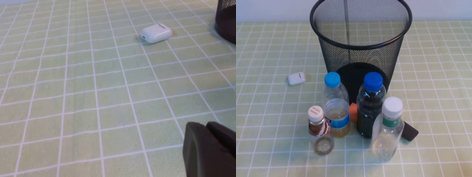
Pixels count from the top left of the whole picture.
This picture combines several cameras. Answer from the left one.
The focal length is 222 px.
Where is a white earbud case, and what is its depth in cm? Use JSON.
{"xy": [156, 33], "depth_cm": 42.0}
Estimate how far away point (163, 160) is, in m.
0.245
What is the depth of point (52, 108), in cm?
32.5
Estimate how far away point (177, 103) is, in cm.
30.6
